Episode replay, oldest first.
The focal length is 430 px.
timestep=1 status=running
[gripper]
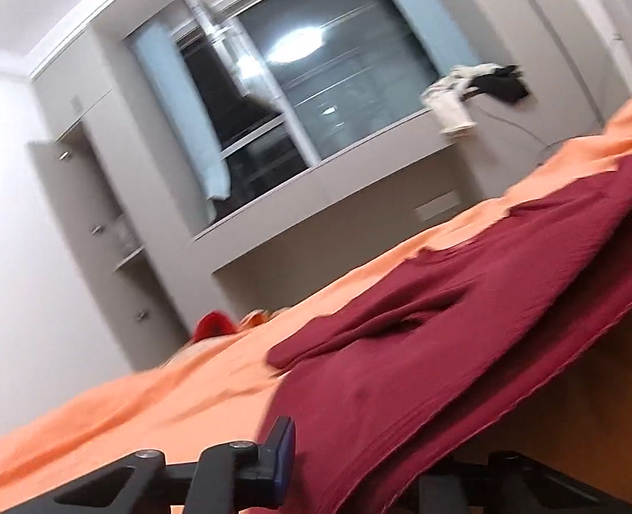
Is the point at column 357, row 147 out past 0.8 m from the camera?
Yes
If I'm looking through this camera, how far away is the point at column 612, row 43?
1.52 m
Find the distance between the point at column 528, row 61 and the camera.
1.69 m
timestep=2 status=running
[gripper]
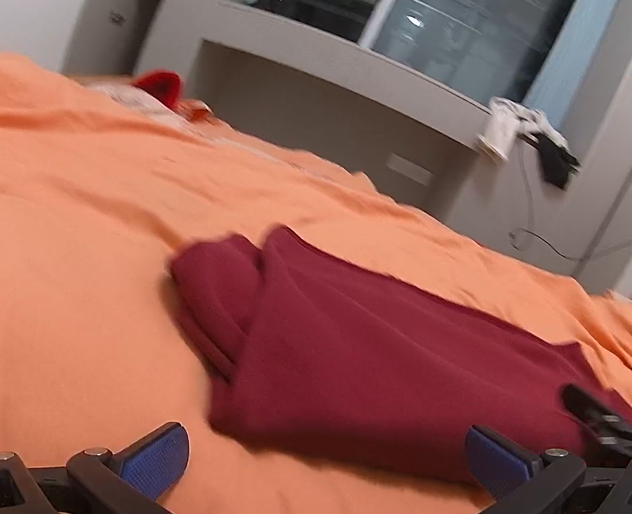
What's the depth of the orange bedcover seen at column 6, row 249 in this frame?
0.18 m
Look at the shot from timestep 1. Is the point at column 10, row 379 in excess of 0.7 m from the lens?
Yes
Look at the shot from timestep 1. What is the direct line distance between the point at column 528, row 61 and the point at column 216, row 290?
1.89 m
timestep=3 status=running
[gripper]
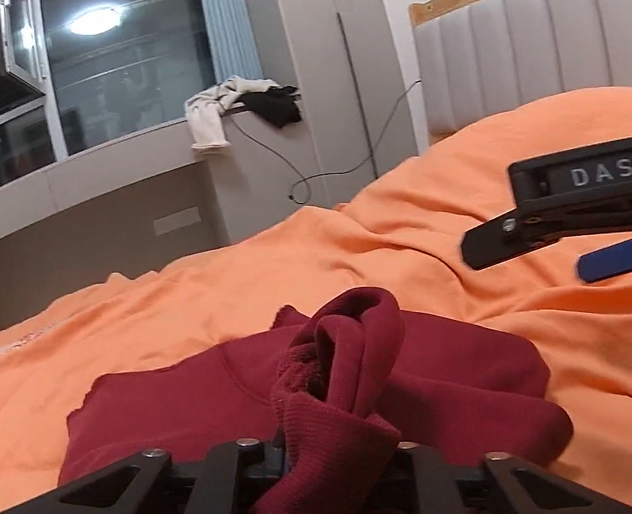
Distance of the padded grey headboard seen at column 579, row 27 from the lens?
0.82 m
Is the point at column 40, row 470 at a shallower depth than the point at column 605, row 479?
No
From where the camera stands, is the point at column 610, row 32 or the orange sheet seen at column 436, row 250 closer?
The orange sheet seen at column 436, row 250
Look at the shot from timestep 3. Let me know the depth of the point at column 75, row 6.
1.97 m
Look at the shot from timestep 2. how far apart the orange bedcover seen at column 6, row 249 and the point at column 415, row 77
1.79 m
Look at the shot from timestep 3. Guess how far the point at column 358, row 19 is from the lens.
1.82 m
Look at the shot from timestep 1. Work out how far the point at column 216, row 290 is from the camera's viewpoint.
2.12 m
